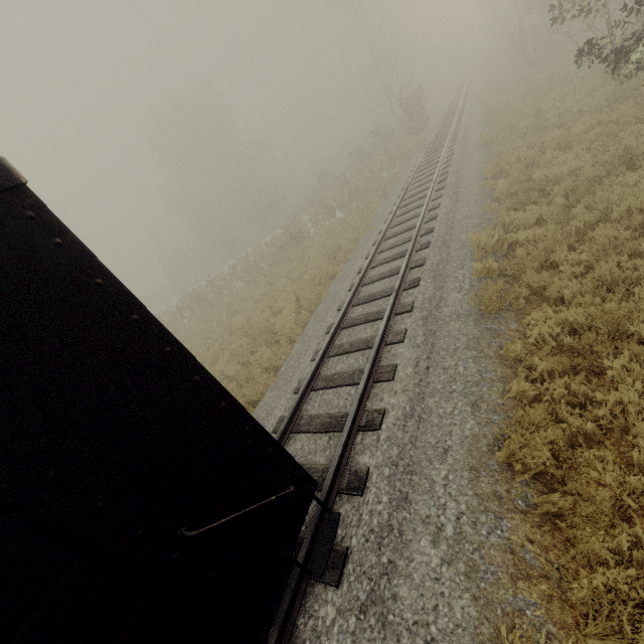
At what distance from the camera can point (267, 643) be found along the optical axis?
339 centimetres

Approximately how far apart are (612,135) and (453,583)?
12.2 meters

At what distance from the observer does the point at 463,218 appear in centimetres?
1003

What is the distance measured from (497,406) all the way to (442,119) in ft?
105

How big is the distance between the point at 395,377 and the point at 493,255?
4.26 metres

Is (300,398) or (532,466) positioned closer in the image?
(532,466)

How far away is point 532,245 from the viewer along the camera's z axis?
289 inches

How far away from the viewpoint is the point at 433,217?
35.9ft

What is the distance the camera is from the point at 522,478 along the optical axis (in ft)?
12.3

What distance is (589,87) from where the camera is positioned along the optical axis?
43.3 ft

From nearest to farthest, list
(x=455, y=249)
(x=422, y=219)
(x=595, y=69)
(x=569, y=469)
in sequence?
(x=569, y=469) < (x=455, y=249) < (x=422, y=219) < (x=595, y=69)

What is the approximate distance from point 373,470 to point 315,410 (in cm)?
205

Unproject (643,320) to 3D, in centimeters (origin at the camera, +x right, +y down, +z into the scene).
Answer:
(452, -2, 453)

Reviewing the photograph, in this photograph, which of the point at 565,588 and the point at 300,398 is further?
the point at 300,398

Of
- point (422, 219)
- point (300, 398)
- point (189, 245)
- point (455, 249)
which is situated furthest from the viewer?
point (189, 245)

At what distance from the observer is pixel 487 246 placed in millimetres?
7441

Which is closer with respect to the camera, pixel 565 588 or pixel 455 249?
pixel 565 588

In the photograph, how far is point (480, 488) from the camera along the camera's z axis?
3.83 meters

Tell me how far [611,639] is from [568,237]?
271 inches

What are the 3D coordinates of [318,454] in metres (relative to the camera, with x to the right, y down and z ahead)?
(-0.06, 2.23, 5.43)
